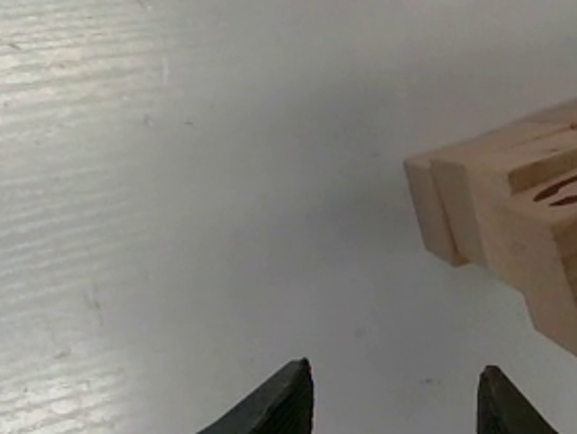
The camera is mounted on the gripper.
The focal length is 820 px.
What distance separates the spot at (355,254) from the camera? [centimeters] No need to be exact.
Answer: Roughly 25cm from the viewpoint.
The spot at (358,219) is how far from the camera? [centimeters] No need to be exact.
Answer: Somewhere near 25cm.
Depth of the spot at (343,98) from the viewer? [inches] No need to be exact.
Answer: Roughly 10in from the viewpoint.
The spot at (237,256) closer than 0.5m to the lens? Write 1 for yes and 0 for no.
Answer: 1
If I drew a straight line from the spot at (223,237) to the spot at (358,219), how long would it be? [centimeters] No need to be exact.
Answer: Best guess: 4cm.
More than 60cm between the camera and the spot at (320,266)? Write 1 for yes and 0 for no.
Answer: 0
